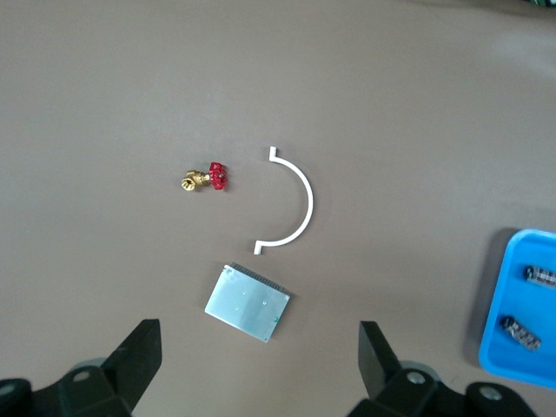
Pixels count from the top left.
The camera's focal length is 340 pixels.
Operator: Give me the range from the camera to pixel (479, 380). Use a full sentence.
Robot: Along the camera's viewing axis, pixel (479, 380) is 62.3 centimetres out.
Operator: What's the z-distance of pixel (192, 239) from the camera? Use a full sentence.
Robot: Relative to the camera, pixel (192, 239) sits at a depth of 64.9 centimetres.
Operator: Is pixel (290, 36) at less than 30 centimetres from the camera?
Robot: no
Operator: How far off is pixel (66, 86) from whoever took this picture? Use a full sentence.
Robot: The z-distance from the camera to pixel (66, 86) is 64.8 centimetres.
